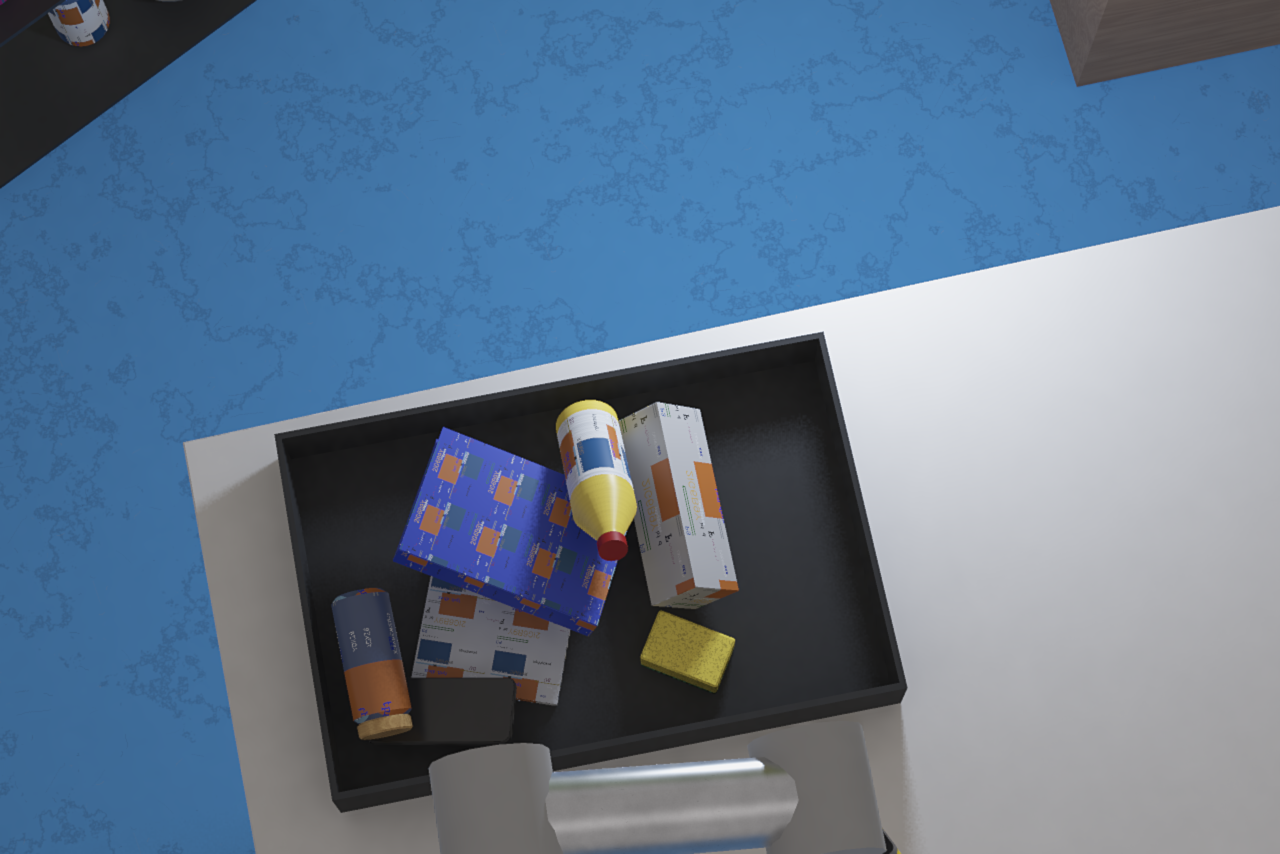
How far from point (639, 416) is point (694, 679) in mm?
286

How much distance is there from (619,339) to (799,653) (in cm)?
93.7

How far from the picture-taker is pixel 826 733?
78.84 inches

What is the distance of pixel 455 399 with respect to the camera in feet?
8.943

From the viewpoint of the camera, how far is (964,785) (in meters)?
2.588

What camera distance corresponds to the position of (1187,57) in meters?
3.574

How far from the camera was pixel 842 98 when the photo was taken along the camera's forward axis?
3586 mm

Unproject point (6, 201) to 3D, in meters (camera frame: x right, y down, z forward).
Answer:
(-0.908, -0.323, 3.543)

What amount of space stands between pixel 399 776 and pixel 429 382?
3.157 ft

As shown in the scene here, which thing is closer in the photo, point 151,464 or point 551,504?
point 551,504

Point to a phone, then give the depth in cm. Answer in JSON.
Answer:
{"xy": [458, 711], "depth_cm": 257.8}

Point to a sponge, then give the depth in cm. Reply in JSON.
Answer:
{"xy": [687, 652], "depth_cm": 259.4}

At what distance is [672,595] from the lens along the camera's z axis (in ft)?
8.455

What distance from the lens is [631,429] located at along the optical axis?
264.1 centimetres

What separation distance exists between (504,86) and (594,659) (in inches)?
48.31

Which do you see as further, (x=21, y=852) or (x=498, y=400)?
(x=21, y=852)

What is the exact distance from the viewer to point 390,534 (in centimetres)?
267.4

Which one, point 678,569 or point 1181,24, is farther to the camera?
point 1181,24

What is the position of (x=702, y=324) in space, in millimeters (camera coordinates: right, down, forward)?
(88, -144, 3477)
